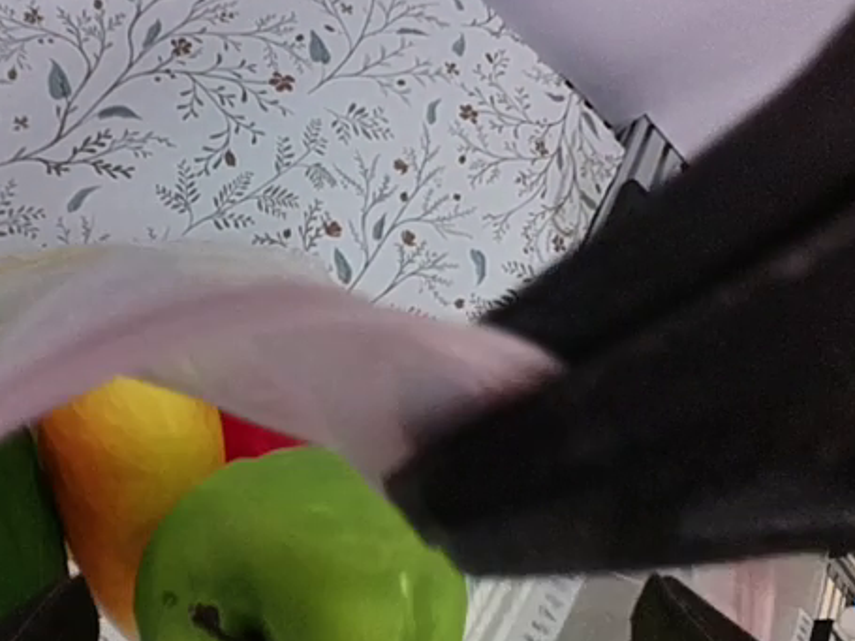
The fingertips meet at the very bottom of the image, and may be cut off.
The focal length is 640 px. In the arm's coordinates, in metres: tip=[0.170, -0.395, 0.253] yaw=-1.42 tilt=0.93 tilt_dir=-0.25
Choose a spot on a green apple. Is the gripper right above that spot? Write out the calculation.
Green apple: pixel (299, 615)
Going straight down, the gripper lands at: (342, 615)
Error right in the image ≈ -0.005 m
Error up in the image ≈ 0.000 m
Image right, in the arm's axes = (cos(yaw), sin(yaw)) = (cos(-1.42), sin(-1.42)) = (0.150, -0.989)
Image up, in the arm's axes = (-sin(yaw), cos(yaw)) = (0.989, 0.150)
Move = error right × image right + error up × image up = -0.005 × (0.150, -0.989) + 0.000 × (0.989, 0.150) = (-0.001, 0.005) m
New position = tip + move = (0.170, -0.395) + (-0.001, 0.005) = (0.169, -0.390) m
Distance to move = √((-0.001)² + 0.005²) = 0.005 m
Lined up (within 0.02 m)? 0.005 < 0.02, so yes
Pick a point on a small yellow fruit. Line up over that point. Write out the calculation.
Small yellow fruit: pixel (124, 450)
Going straight down, the gripper lands at: (342, 615)
Error right in the image ≈ -0.031 m
Error up in the image ≈ 0.034 m
Image right, in the arm's axes = (cos(yaw), sin(yaw)) = (cos(-1.42), sin(-1.42)) = (0.150, -0.989)
Image up, in the arm's axes = (-sin(yaw), cos(yaw)) = (0.989, 0.150)
Move = error right × image right + error up × image up = -0.031 × (0.150, -0.989) + 0.034 × (0.989, 0.150) = (0.029, 0.036) m
New position = tip + move = (0.170, -0.395) + (0.029, 0.036) = (0.199, -0.359) m
Distance to move = √(0.029² + 0.036²) = 0.046 m
Lined up to begin with (within 0.02 m)? 0.046 ≥ 0.02, so no
